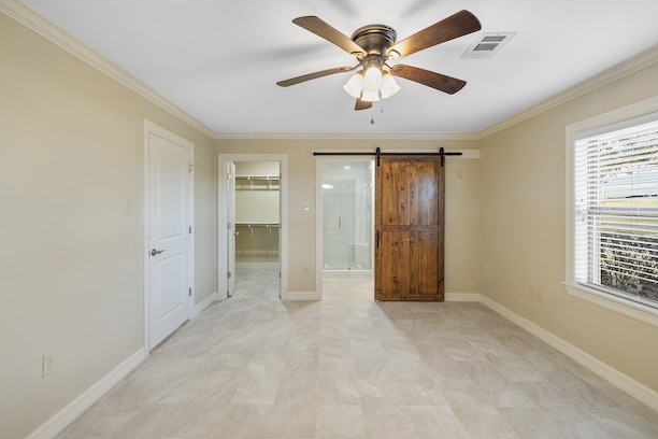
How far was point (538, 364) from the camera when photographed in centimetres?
246

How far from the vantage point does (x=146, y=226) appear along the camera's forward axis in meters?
2.56

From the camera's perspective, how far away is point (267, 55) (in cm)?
199

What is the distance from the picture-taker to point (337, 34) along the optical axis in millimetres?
1388

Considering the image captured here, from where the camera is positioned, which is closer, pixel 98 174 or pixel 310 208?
pixel 98 174

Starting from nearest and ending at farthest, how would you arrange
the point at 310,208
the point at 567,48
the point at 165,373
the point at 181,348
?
the point at 567,48 < the point at 165,373 < the point at 181,348 < the point at 310,208

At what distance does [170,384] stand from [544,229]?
12.2 ft

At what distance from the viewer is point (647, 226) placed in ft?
6.83

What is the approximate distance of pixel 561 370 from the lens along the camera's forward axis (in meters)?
2.37

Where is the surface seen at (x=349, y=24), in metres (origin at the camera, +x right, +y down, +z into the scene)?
(0.12, -1.14, 1.68)

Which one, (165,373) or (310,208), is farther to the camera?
(310,208)

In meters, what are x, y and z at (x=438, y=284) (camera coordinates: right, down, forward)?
(1.59, 0.96, 4.16)

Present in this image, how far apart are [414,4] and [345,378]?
2.52m

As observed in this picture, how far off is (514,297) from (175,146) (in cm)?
426

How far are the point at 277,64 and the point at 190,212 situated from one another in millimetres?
2110

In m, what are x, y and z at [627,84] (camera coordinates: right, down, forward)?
(2.22, -1.00, 2.16)

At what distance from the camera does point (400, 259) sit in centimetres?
418

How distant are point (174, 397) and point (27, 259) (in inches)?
50.1

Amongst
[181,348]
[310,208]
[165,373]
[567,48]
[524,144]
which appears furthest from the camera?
[310,208]

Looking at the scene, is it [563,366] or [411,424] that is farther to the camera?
[563,366]

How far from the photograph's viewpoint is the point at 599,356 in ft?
7.68

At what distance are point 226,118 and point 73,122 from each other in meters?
1.73

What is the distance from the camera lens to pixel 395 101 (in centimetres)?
288
